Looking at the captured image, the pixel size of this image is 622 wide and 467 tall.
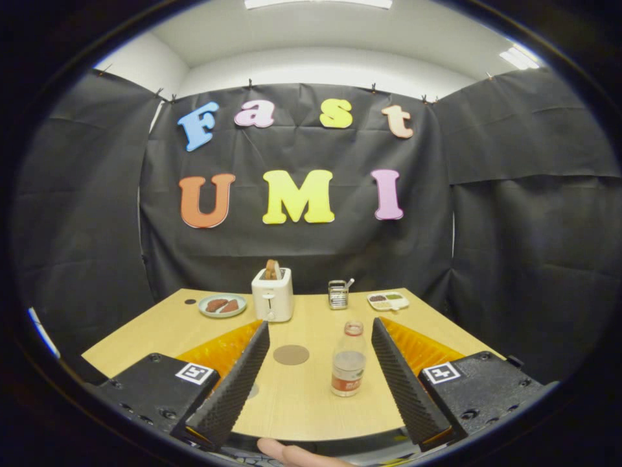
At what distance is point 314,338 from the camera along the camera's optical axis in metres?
0.541

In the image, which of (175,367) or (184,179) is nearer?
(175,367)

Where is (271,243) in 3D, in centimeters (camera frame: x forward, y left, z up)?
(99.6, 18.9, -5.4)

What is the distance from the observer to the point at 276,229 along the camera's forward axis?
1002 mm

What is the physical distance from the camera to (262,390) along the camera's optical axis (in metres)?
0.310

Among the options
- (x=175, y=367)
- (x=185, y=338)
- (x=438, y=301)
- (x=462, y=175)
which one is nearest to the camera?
(x=175, y=367)

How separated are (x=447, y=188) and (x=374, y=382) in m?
1.189

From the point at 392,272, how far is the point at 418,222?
0.344 metres

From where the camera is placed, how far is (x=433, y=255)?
1040 millimetres

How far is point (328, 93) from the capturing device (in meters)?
1.051

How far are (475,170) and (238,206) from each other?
127.9 cm

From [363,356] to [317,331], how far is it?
0.322m

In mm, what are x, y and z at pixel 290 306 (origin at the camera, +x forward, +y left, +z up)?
(670, 70, -278)

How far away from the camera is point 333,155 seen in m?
1.046

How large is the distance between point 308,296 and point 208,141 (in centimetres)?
109.7

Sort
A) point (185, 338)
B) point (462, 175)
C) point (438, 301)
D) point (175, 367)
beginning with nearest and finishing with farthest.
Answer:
point (175, 367)
point (185, 338)
point (462, 175)
point (438, 301)

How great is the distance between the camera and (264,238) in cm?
99.6

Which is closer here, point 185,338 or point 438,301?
point 185,338

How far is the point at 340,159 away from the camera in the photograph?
1.046 metres

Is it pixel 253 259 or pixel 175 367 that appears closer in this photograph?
pixel 175 367

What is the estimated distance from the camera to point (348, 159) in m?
1.048

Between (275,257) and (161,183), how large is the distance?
84.6cm

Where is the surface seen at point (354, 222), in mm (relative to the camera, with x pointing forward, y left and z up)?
(1016, -209, 60)
